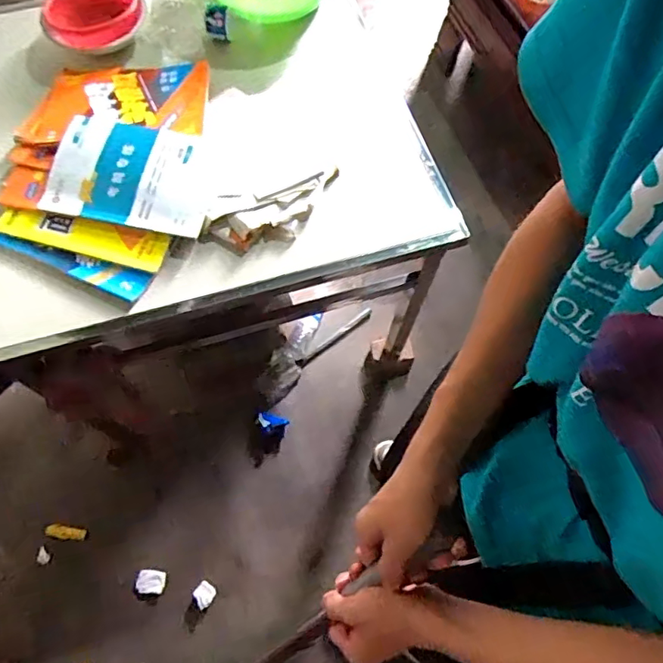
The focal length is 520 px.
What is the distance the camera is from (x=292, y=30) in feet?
3.400

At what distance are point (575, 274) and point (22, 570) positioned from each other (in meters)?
1.337

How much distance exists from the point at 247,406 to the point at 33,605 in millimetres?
630

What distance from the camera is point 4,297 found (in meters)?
0.800

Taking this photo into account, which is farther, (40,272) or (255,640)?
(255,640)

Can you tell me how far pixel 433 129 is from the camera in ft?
6.001

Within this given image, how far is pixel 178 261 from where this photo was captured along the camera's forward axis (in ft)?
2.724

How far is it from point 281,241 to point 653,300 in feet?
2.184

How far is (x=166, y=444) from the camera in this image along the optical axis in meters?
1.227

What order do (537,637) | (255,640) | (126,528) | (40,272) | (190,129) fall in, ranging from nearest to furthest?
(537,637), (40,272), (190,129), (255,640), (126,528)

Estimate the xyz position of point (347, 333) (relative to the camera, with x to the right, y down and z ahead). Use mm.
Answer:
(45, 5, 1436)

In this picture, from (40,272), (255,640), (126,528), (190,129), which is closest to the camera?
(40,272)

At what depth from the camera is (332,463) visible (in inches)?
51.74

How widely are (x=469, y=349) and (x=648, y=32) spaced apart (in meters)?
0.229

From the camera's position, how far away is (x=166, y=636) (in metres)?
1.131

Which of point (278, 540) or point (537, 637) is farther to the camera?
point (278, 540)

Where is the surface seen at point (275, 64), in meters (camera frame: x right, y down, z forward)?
(-0.112, -0.528, 1.029)

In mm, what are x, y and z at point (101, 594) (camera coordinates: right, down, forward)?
(-519, 592, 1170)

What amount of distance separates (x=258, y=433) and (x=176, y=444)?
19.9 centimetres

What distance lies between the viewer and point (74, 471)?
49.62 inches

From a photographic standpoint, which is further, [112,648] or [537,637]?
[112,648]

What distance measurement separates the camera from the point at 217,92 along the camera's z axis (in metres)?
0.975

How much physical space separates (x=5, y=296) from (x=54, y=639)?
2.565 feet
